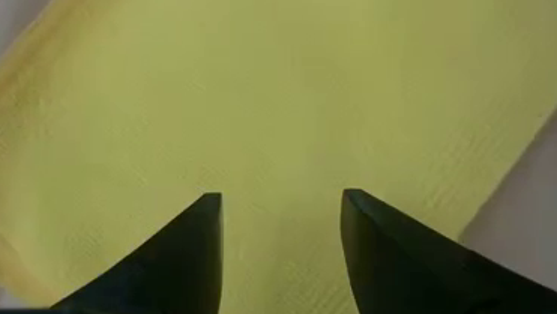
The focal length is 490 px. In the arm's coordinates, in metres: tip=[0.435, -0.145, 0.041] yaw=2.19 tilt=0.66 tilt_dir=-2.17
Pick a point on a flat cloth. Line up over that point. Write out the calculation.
Flat cloth: at (278, 227)
Spot straight below the gripper: (303, 225)
Offset right in the picture ≈ -0.008 m
Offset up in the picture ≈ -0.001 m
Picture right, in the arm's axes = (cos(yaw), sin(yaw)) = (cos(2.19), sin(2.19)) = (-0.580, 0.814)
Picture up, in the arm's axes = (-sin(yaw), cos(yaw)) = (-0.814, -0.580)
Move = offset right · picture right + offset up · picture up = -0.008 · (-0.580, 0.814) + (-0.001) · (-0.814, -0.580) = (0.005, -0.006) m
Goal = tip + move = (0.435, -0.145) + (0.005, -0.006) = (0.440, -0.151) m
Distance to move = √(0.005² + (-0.006)²) = 0.008 m
Lined up already (within 0.02 m)? 0.008 < 0.02, so yes
